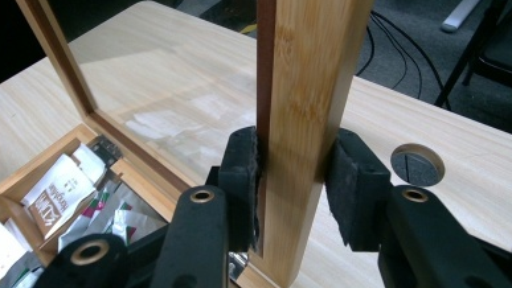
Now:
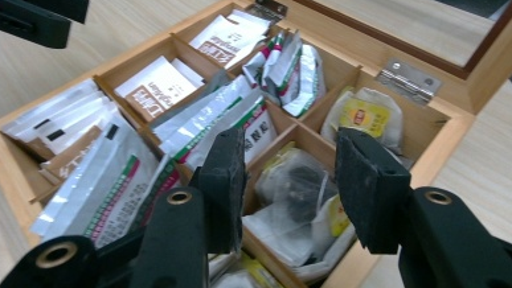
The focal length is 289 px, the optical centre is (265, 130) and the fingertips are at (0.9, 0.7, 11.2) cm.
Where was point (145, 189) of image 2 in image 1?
out of view
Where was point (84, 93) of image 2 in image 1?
out of view
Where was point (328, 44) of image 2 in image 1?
[152, 193]
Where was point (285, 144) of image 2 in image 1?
out of view
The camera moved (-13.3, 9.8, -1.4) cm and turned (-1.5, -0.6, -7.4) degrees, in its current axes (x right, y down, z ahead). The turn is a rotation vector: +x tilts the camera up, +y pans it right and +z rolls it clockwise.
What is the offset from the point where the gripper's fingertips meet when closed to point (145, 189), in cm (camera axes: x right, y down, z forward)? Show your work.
Match in image 1: out of view, so can't triangulate
Depth by eye ~ 16.9 cm
Right of the camera = (x - centre x) * depth / focal length = (145 - 265) * 16.9 / 289 = -7.0 cm
Down from the camera = (y - centre y) * depth / focal length = (189 - 130) * 16.9 / 289 = 3.5 cm
From the fingertips = (right, down, depth) - fingertips = (-7.0, 3.5, 16.9) - (0.9, 0.7, 11.2) = (-7.9, 2.8, 5.7) cm
If I closed now, would that point be between the fingertips? no
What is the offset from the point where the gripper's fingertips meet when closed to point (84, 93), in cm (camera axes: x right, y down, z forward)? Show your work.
Match in image 1: out of view, so can't triangulate
Depth by eye ~ 20.7 cm
Right of the camera = (x - centre x) * depth / focal length = (84 - 265) * 20.7 / 289 = -13.0 cm
Down from the camera = (y - centre y) * depth / focal length = (93 - 130) * 20.7 / 289 = -2.7 cm
From the fingertips = (right, down, depth) - fingertips = (-13.0, -2.7, 20.7) - (0.9, 0.7, 11.2) = (-13.9, -3.4, 9.5) cm
If I closed now, would that point be between the fingertips? no
